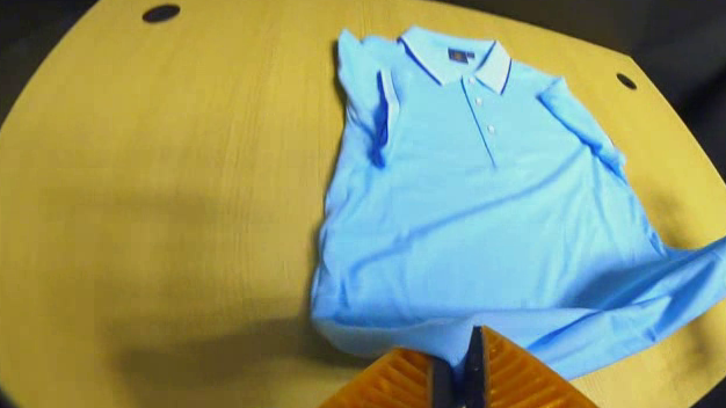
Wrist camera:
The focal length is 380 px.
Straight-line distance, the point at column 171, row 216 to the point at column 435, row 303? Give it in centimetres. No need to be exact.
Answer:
22 centimeters
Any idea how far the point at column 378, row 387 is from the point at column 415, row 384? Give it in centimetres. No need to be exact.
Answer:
1 centimeter
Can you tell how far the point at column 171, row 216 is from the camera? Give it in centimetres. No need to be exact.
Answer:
27 centimeters
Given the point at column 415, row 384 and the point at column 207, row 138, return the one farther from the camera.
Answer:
The point at column 207, row 138
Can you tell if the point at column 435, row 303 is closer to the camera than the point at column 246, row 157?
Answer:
Yes
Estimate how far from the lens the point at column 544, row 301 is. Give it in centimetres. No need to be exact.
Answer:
28 centimeters
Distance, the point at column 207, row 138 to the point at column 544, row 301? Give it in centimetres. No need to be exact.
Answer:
34 centimeters
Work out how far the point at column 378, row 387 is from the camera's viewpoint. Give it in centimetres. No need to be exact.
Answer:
10 centimeters
